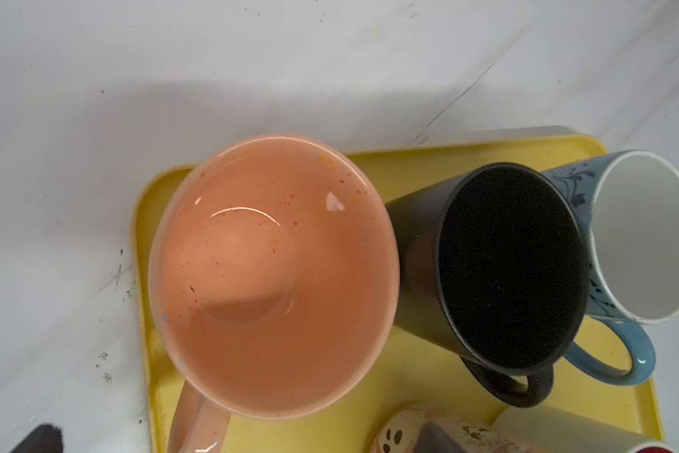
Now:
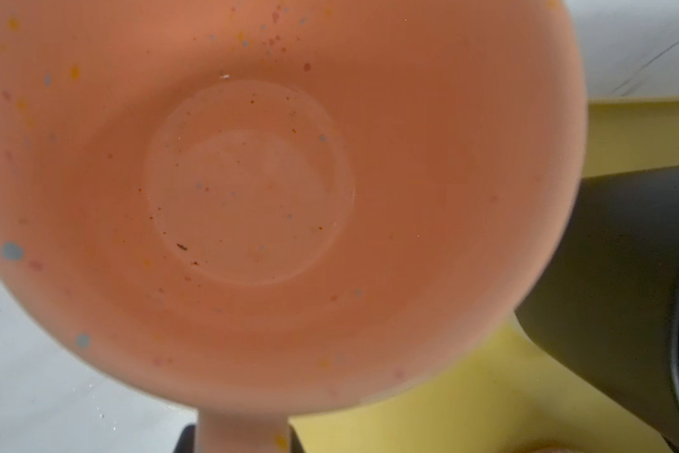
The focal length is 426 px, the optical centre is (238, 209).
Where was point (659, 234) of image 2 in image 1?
[425, 219]
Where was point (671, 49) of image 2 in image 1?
[441, 114]
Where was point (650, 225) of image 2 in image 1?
[421, 215]
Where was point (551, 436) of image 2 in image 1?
[410, 397]
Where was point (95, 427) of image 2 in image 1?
out of view
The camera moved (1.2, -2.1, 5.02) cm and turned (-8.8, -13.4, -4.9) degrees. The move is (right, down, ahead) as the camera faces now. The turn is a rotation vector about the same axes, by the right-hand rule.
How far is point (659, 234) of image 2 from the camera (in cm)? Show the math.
Same point in image 1: (425, 219)
Lens distortion: small
Corrected for the turn = (425, 219) rotated by (8.8, 13.4, 4.9) degrees = (563, 173)
Shift in x = 563 - 659 = -96 px
Pixels from centre = 563 - 238 = 325 px
Depth = (focal length × move right - pixels from centre × move ahead) / shift = (426 × 1.2 - 325 × 5.02) / (-96) = (511.2 - 1631.5) / (-96) = -1120.3 / (-96) = 11.7 cm
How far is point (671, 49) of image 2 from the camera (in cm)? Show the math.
Same point in image 1: (441, 114)
Lens distortion: small, but non-square pixels can throw off triangulation
Depth by eye ≈ 20.8 cm
